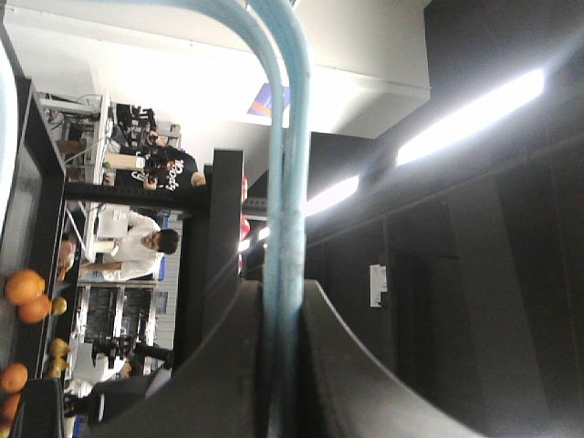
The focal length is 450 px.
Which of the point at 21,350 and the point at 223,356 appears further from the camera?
the point at 21,350

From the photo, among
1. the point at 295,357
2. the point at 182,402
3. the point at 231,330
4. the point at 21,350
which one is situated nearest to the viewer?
the point at 182,402

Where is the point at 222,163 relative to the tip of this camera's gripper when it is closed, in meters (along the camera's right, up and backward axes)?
(-0.202, 0.152, -1.421)

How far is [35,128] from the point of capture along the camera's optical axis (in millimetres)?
1169

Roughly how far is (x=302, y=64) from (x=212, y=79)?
353.6cm

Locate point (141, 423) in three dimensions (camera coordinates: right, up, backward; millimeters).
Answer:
(-18, -30, -60)

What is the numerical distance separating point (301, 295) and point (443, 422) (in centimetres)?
4.7

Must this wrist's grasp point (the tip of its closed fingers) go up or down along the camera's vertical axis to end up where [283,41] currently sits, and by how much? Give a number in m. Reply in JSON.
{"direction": "up", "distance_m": 0.065}

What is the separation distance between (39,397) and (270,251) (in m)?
0.324

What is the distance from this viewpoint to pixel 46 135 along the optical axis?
1216 mm

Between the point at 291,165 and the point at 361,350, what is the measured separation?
1.67 inches

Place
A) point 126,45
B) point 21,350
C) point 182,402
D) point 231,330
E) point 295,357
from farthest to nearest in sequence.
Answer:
point 126,45
point 21,350
point 295,357
point 231,330
point 182,402

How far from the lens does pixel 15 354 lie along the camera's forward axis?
1347 mm

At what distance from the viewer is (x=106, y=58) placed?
126.95 inches

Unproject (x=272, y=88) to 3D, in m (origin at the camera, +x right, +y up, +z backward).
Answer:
(-0.002, 0.027, -0.108)

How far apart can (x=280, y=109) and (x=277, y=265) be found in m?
0.042

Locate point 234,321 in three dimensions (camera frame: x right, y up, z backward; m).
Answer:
(-0.010, -0.026, -0.094)

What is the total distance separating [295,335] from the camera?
0.378ft

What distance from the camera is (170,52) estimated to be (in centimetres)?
314.5

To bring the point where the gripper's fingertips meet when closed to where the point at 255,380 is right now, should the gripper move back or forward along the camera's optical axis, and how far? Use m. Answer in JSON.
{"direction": "back", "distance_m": 0.045}

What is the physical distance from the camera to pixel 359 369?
0.079m

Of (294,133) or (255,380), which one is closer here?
(255,380)

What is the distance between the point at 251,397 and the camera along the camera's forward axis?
6.8cm

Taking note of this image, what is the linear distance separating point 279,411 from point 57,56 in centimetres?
363.6

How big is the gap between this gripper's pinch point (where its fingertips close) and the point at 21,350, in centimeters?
157.5

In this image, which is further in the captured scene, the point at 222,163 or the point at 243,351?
the point at 222,163

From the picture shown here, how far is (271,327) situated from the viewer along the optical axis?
0.382ft
